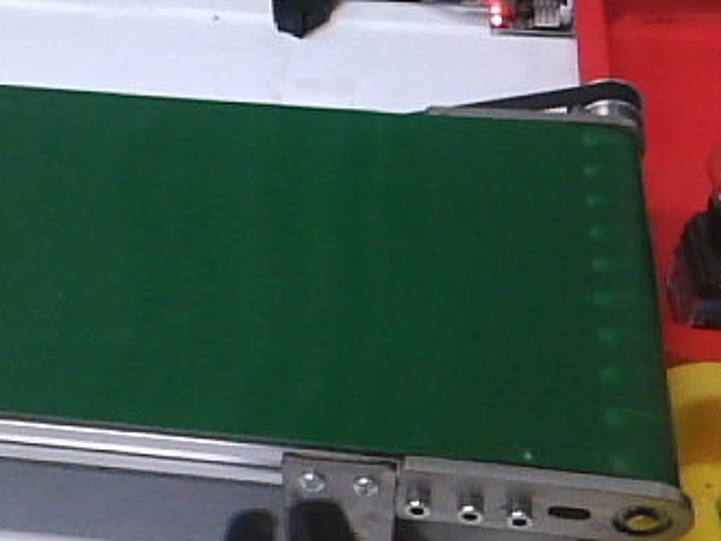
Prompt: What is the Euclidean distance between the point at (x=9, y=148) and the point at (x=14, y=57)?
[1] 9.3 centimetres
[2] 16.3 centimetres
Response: 2

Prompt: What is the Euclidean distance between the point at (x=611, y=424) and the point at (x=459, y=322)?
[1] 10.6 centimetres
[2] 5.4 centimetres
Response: 2

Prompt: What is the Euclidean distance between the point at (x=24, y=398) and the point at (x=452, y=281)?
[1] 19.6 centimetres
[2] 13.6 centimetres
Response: 2

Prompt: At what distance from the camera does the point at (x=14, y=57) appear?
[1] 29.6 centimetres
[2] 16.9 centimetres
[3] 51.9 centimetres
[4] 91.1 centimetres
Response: 3

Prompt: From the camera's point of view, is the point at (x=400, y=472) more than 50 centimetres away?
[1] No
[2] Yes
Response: 1

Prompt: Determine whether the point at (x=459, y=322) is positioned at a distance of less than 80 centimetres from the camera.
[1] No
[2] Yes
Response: 2

